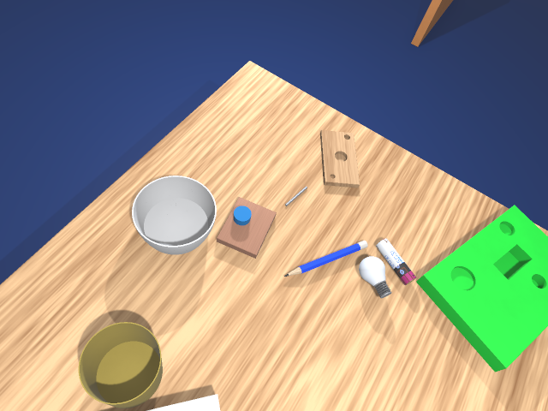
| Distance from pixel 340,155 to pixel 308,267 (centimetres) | 20.4 cm |
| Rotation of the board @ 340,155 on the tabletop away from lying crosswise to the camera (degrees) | 90 degrees |
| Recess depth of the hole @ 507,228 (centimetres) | 0.8 cm |
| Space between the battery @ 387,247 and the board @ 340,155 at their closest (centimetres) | 9.3 cm |
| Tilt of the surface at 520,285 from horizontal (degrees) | 0 degrees |
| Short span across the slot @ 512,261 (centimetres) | 2.7 cm |
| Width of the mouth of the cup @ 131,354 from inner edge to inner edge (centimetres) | 7.5 cm |
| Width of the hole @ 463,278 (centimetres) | 3.4 cm |
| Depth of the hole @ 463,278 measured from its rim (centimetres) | 0.6 cm |
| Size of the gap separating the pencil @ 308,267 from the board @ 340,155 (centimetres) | 9.1 cm |
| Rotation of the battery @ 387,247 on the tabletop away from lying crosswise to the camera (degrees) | 59 degrees |
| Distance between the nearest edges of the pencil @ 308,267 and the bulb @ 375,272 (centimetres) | 1.8 cm |
